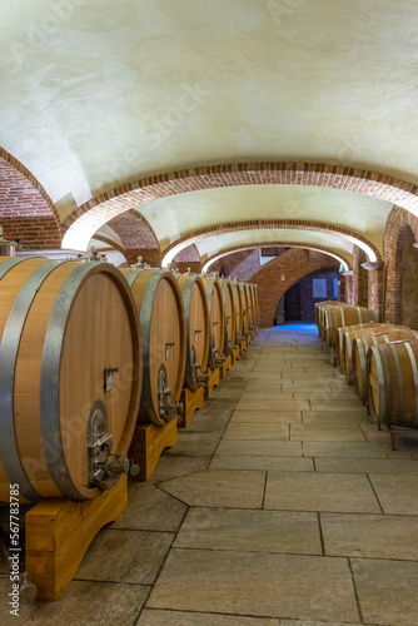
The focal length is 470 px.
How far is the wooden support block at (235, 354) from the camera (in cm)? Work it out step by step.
Edges: (234, 345), (234, 363)
Actual span ≈ 32.9 cm
Span in the image = 363 − 345 = 18 px
Distance from the camera = focal length × actual span ÷ span in the image = 470 × 32.9 ÷ 18 = 859.1 cm
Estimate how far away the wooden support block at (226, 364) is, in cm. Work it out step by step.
Edges: (229, 354), (222, 378)
Actual span ≈ 37.7 cm
Span in the image = √((229 − 222)² + (378 − 354)²) = 25 px
Distance from the camera = focal length × actual span ÷ span in the image = 470 × 37.7 ÷ 25 = 708.8 cm
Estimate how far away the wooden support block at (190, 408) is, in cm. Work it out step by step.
Edges: (188, 387), (183, 428)
Actual span ≈ 38.3 cm
Span in the image = √((188 − 183)² + (428 − 387)²) = 41 px
Distance from the camera = focal length × actual span ÷ span in the image = 470 × 38.3 ÷ 41 = 439.0 cm
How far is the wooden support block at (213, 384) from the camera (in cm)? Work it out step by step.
Edges: (210, 366), (206, 398)
Actual span ≈ 38.7 cm
Span in the image = √((210 − 206)² + (398 − 366)²) = 32 px
Distance from the camera = focal length × actual span ÷ span in the image = 470 × 38.7 ÷ 32 = 568.4 cm
